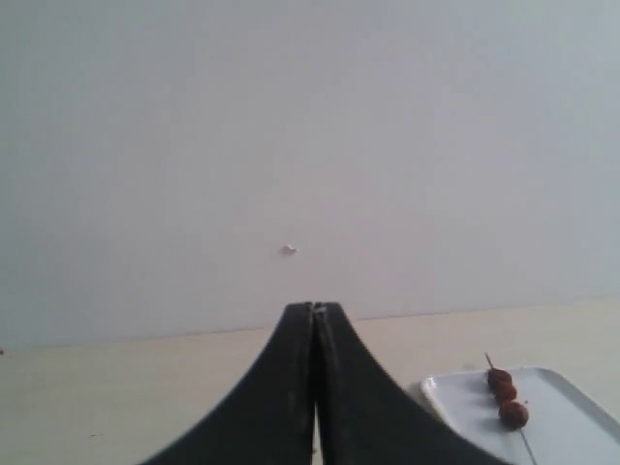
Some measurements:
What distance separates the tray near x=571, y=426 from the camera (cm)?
52.5cm
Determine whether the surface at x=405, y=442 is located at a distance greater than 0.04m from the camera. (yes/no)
yes
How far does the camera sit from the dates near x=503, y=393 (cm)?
56.2cm
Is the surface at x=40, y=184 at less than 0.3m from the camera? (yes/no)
no
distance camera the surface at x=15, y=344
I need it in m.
0.657m
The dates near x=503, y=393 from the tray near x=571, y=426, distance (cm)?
7.3cm
